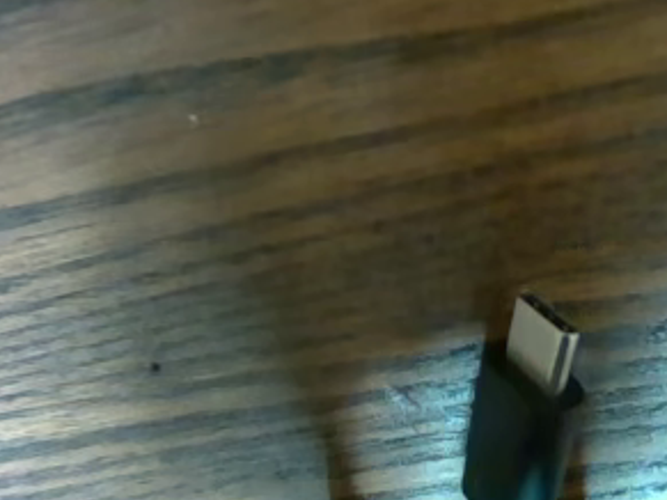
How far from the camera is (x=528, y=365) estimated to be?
76mm

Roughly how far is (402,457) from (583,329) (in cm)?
2.8

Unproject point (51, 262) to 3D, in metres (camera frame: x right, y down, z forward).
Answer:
(-0.029, 0.001, 0.086)

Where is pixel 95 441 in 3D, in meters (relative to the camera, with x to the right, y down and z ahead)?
(-0.029, 0.024, 0.097)

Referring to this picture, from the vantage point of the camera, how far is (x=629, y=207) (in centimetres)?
6.9

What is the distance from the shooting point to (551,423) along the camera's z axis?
74mm

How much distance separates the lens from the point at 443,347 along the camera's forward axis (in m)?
0.080

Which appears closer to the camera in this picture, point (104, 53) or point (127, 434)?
point (104, 53)

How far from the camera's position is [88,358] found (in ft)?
0.299

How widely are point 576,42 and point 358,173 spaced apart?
0.024 metres

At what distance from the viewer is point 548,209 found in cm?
7.1

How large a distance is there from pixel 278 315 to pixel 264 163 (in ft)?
0.057

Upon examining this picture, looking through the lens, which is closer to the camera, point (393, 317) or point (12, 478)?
point (393, 317)

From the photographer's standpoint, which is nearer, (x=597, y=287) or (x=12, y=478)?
(x=597, y=287)

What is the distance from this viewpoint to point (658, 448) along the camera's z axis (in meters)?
0.081

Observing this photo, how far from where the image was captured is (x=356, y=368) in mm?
84

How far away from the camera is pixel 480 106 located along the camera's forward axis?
68mm

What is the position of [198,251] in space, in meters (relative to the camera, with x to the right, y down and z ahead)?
(-0.013, 0.000, 0.081)

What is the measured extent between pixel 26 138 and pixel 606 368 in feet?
0.209

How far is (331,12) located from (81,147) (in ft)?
0.094
